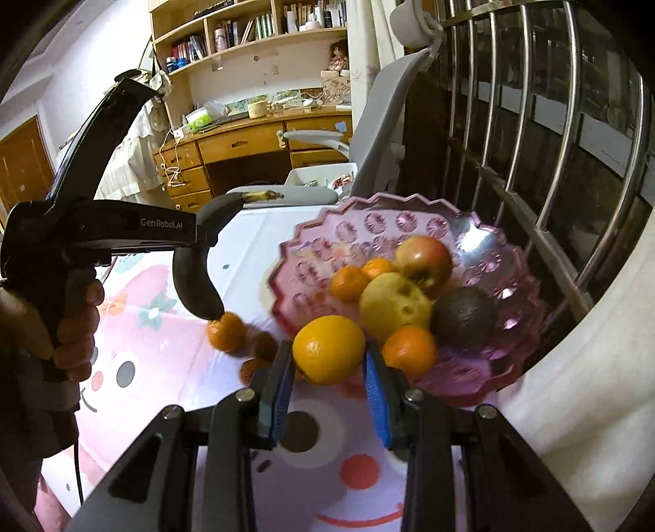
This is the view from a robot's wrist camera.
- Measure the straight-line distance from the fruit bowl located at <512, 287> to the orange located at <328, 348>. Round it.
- approximately 9 inches
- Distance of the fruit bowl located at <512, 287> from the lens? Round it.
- approximately 9 inches
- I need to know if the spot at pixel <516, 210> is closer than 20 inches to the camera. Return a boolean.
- true
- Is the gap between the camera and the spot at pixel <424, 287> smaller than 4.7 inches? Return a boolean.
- false
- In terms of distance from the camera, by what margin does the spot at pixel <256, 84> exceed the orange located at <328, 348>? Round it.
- approximately 44 inches
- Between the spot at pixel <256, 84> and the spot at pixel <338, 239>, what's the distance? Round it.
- approximately 63 inches
